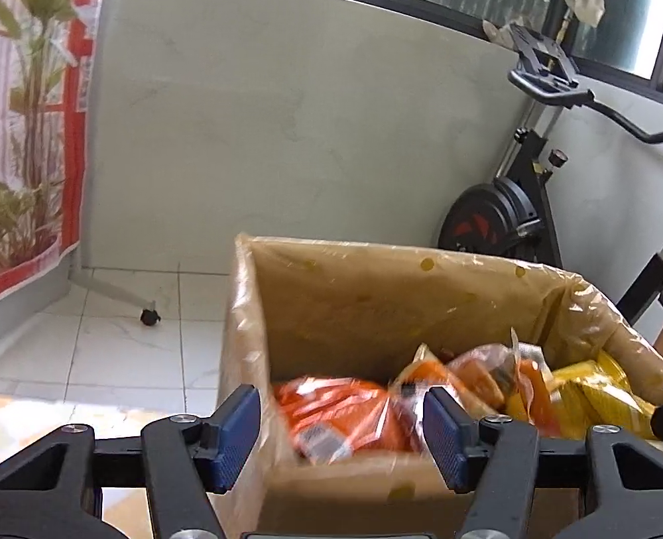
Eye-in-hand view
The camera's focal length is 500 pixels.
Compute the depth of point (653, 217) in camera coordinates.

104.6 cm

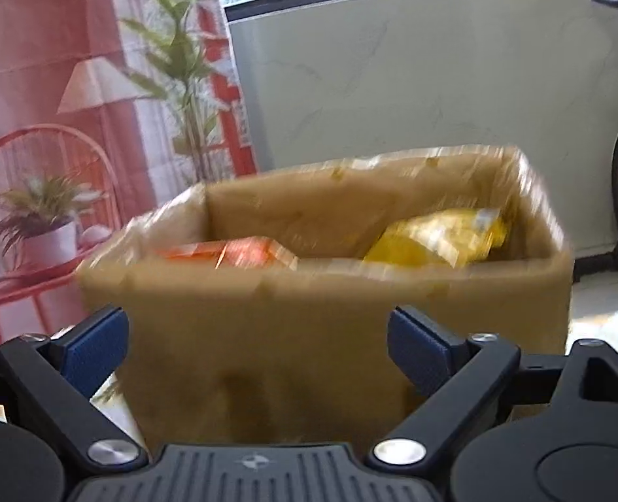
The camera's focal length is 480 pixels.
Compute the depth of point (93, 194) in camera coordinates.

107.8 cm

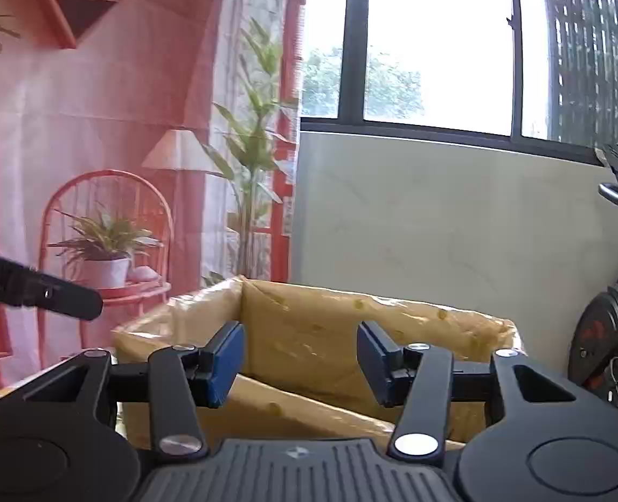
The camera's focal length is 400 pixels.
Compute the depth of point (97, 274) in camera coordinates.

98.5 cm

